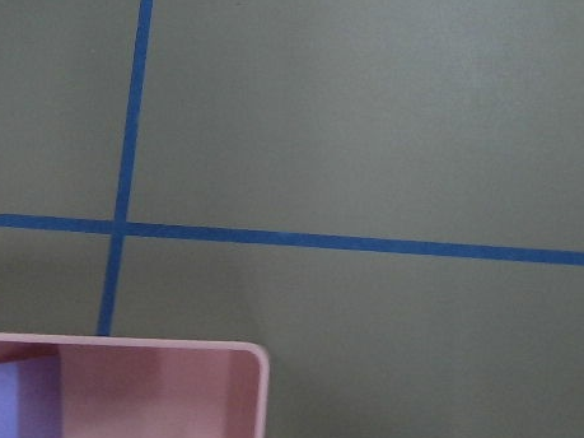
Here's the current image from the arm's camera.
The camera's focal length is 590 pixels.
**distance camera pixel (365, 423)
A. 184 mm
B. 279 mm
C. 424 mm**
C. 424 mm

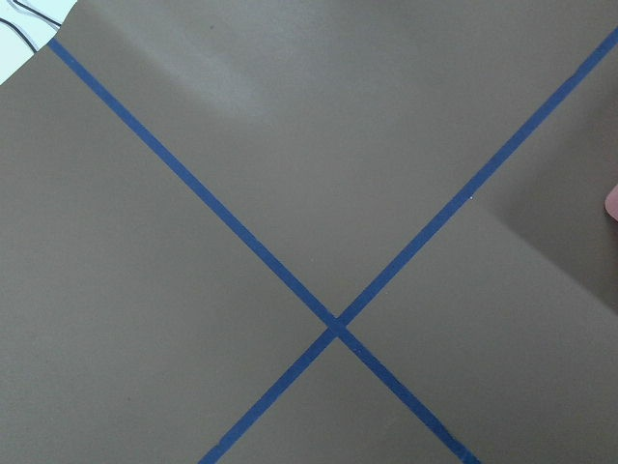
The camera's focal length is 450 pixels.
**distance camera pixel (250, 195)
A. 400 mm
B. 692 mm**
A. 400 mm

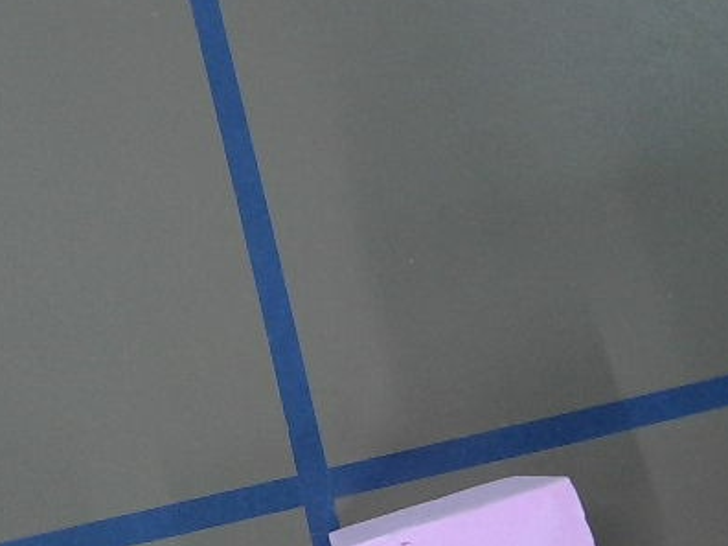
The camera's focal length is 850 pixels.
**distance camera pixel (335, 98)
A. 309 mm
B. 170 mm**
A. 309 mm

